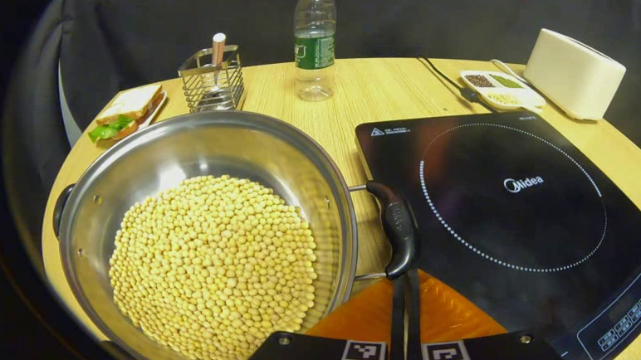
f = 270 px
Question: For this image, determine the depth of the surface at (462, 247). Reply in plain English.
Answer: It's about 159 mm away.

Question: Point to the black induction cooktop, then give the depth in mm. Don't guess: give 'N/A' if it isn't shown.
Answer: (518, 202), 174 mm

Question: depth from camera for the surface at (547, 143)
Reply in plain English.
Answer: Looks like 219 mm.

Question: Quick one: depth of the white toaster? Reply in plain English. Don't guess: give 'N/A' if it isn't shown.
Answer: I'd say 272 mm.

